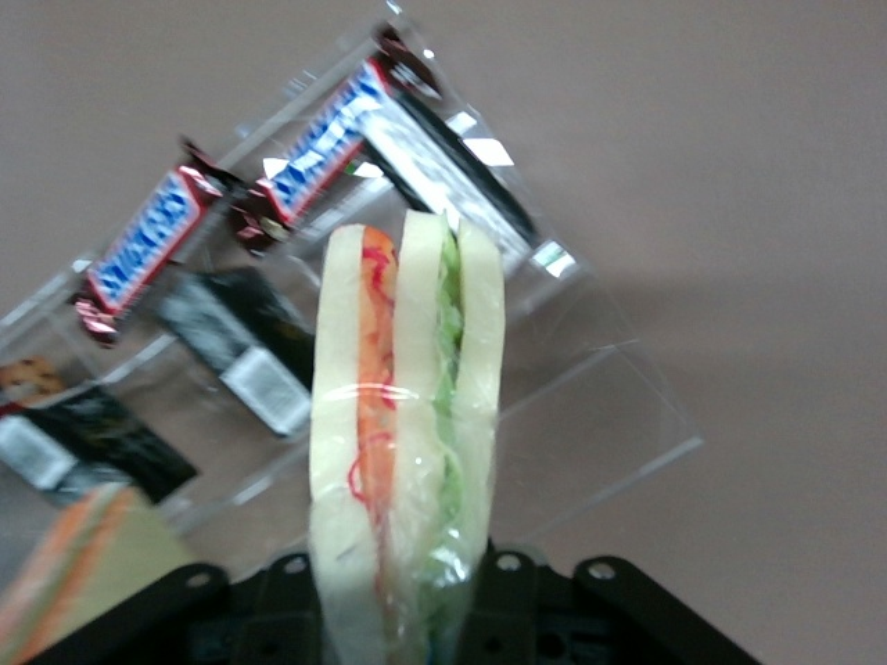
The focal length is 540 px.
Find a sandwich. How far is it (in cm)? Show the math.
Pixel: (410, 319)
Edge pixels: (312, 433), (493, 446)
Size in the image = sqrt((493 - 312)^2 + (446 - 433)^2) = 181 px
Actual size: about 3.9 cm
Depth = focal length * actual size / size in the image = 540 * 3.9 / 181 = 11.6 cm
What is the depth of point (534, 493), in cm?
35.5
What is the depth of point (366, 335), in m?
0.119
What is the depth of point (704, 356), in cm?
32.9
